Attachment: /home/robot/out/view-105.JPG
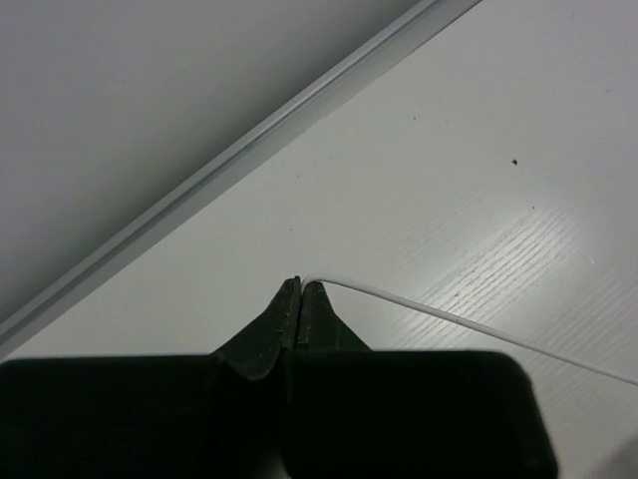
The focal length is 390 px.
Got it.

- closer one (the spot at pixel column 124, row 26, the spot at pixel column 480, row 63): The spot at pixel column 124, row 26
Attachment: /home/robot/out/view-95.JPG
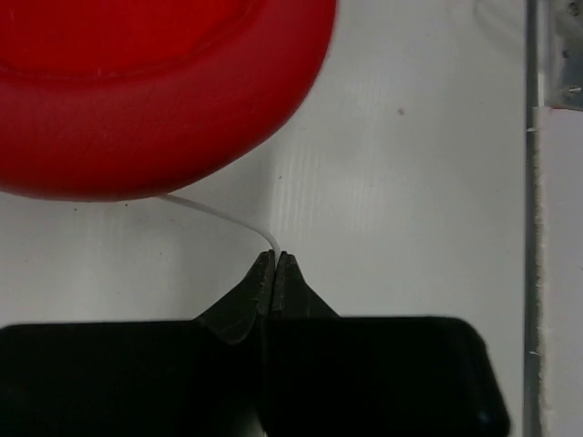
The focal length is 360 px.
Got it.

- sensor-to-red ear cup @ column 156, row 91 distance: 10 centimetres
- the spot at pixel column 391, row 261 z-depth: 23 centimetres
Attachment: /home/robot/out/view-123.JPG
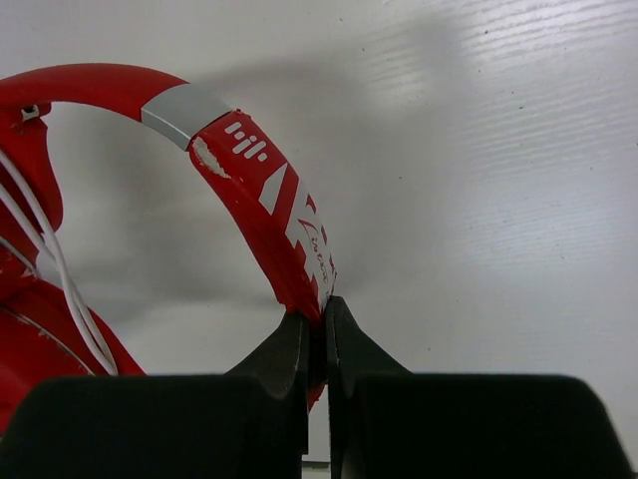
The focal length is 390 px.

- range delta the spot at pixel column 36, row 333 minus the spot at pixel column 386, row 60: -4 centimetres
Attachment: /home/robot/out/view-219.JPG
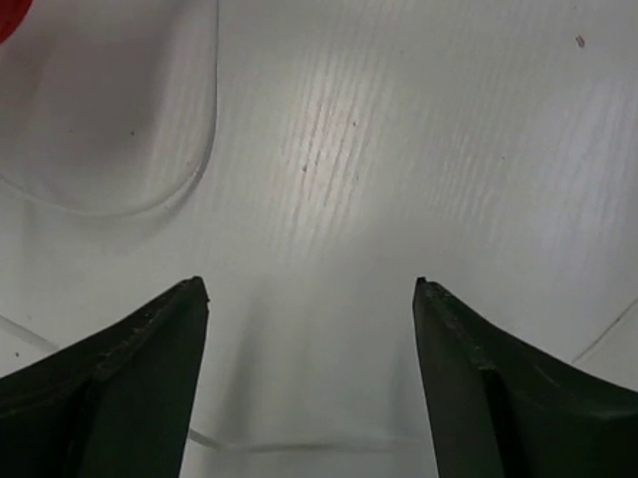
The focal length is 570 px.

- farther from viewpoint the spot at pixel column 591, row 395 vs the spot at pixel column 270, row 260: The spot at pixel column 270, row 260
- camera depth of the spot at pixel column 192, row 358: 14 centimetres
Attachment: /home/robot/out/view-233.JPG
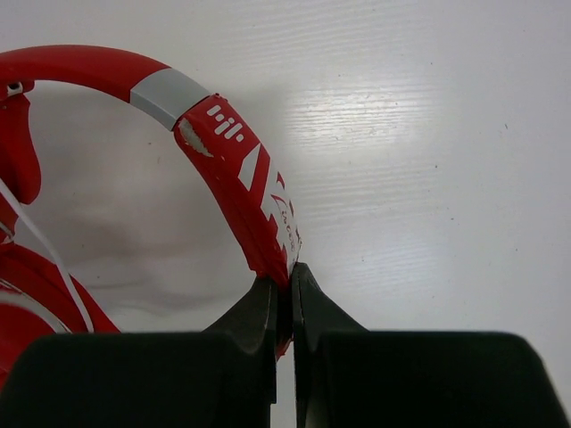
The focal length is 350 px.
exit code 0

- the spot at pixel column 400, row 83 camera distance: 24 centimetres
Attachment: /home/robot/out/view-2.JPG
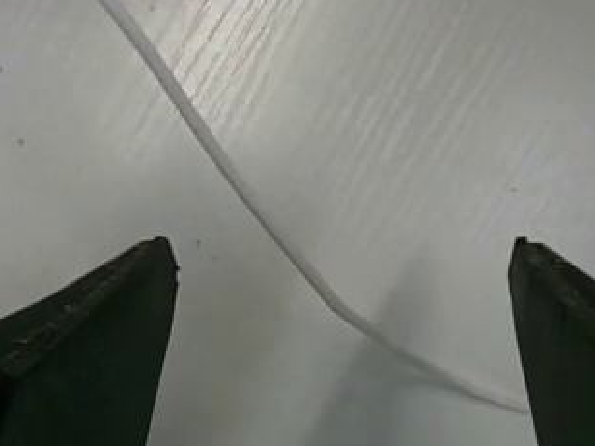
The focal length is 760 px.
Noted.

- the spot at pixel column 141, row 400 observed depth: 14 centimetres
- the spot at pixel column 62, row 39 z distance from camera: 20 centimetres
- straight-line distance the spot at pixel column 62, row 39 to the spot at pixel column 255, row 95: 5 centimetres
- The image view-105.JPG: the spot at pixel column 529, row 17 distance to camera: 35 centimetres
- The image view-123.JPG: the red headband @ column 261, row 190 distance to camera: 10 centimetres
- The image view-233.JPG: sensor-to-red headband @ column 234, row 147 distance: 10 centimetres
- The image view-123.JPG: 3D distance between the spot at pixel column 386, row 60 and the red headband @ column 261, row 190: 15 centimetres
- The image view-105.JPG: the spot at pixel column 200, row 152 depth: 35 centimetres
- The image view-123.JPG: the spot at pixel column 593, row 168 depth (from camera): 21 centimetres
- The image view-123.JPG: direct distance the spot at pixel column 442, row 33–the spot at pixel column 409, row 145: 6 centimetres
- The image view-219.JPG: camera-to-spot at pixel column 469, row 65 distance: 22 centimetres
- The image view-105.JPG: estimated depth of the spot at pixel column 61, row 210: 31 centimetres
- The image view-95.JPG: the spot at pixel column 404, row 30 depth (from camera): 25 centimetres
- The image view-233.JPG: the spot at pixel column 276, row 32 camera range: 22 centimetres
